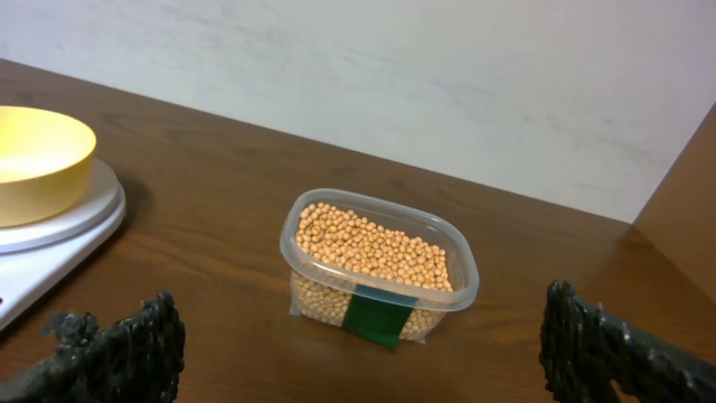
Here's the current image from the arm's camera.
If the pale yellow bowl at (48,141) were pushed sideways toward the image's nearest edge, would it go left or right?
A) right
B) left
B
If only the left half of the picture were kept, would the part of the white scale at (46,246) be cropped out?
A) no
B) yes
A
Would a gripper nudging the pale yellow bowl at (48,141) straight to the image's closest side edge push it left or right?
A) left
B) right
A
